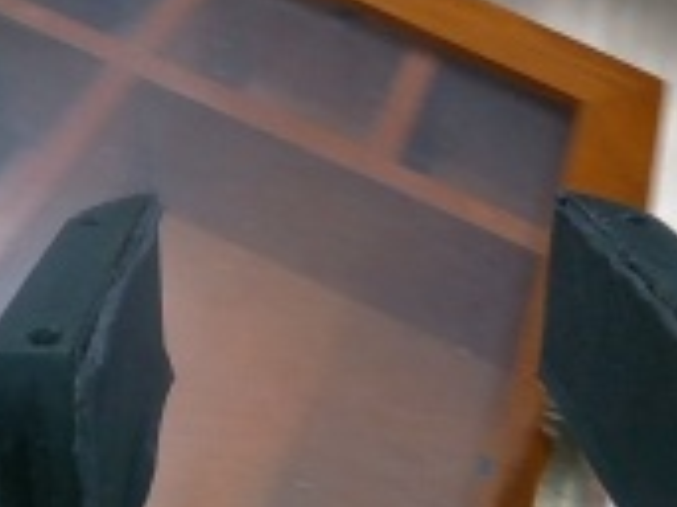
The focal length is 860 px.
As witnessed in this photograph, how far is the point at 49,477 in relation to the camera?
73 millimetres

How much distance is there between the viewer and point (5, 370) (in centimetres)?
7.1

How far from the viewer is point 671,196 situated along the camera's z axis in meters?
0.313

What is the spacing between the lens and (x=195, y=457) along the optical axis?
0.201 meters

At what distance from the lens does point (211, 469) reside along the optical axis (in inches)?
7.89
